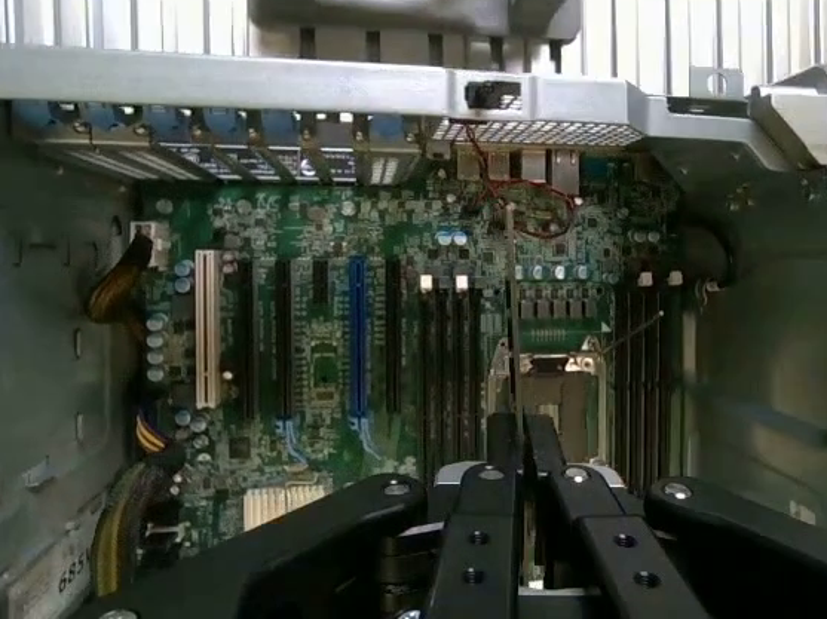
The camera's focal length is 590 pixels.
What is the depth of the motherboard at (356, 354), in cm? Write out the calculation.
Physical span ≈ 27.6 cm
Edge pixels: (144, 370), (613, 335)
Span in pixels = √((613 - 144)² + (370 - 335)²) = 470 px
Depth = focal length · physical span / span in pixels = 590 · 27.6 / 470 = 34.6 cm
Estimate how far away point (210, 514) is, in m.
0.33
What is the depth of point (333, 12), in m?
0.35
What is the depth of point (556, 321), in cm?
36.8
